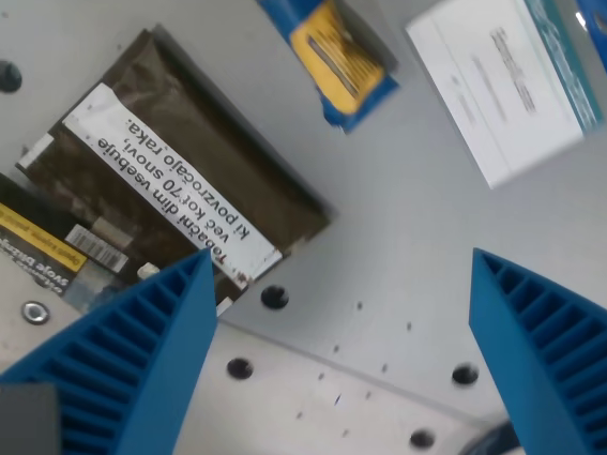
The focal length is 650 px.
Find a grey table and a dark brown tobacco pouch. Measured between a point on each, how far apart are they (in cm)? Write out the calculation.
Grey table: at (428, 260), depth ~ 40.5 cm
Dark brown tobacco pouch: at (182, 196), depth ~ 38.5 cm
Offset across the image ~ 15.4 cm
Depth offset = 40.5 - 38.5 = 2.0 cm
Straight-line distance = sqrt(offset across the image**2 + depth offset**2) = sqrt(15.4**2 + 2.0**2) = 15.5 cm
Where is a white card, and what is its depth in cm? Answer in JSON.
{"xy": [509, 82], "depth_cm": 35.9}
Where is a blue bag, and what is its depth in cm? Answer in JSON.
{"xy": [332, 59], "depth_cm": 32.4}
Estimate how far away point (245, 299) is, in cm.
41.8
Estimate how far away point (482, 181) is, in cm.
38.3
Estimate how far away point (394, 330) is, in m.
0.43
